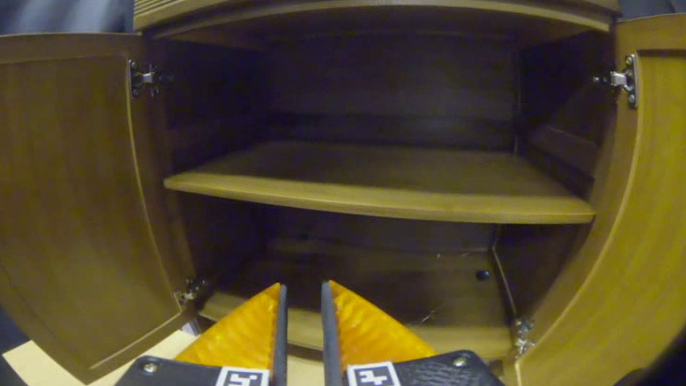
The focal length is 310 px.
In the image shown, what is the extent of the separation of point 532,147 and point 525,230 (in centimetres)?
16.2

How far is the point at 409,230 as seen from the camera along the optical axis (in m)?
0.680

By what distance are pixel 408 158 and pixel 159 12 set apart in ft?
1.273

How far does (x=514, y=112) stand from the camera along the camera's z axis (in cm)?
45.5

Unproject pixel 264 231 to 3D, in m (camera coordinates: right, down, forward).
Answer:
(-0.171, 0.100, 0.645)

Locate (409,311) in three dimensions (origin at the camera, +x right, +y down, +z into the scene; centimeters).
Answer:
(12.5, 24.2, 49.7)

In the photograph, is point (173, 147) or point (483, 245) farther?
point (483, 245)

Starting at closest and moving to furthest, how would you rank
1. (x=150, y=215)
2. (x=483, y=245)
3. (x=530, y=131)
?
(x=150, y=215) < (x=530, y=131) < (x=483, y=245)

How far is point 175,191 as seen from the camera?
0.356 metres

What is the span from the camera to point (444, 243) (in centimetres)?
68.0

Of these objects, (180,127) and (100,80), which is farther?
(180,127)

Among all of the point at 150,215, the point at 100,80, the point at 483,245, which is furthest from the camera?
the point at 483,245

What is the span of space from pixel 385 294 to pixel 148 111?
20.45 inches

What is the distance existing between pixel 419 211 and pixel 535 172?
9.00 inches

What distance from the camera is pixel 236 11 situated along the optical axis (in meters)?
0.218

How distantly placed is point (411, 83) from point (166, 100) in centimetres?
38.0

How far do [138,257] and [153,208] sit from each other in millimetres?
75

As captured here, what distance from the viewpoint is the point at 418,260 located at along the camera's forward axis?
25.77 inches

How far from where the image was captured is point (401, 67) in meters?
0.458

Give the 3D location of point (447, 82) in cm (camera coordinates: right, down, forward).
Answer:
(18.3, -20.2, 45.3)

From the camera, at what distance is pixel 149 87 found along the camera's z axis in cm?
27.3

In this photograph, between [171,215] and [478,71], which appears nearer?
[171,215]

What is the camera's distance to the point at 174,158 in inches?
13.52
